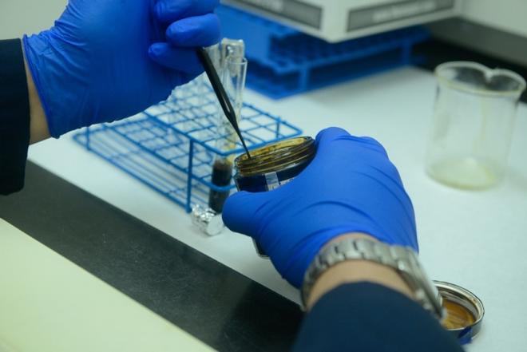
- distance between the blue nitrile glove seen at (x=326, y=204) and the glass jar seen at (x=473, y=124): 0.325 m
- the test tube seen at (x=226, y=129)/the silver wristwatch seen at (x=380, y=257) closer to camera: the silver wristwatch
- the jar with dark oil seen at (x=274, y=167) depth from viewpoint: 0.780 m
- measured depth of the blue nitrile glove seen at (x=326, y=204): 0.729 m
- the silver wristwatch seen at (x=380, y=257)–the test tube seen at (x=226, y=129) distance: 0.236 m
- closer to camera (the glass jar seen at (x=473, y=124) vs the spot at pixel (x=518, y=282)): the spot at pixel (x=518, y=282)
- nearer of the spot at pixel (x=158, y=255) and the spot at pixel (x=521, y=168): the spot at pixel (x=158, y=255)
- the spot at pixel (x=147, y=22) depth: 0.842 m
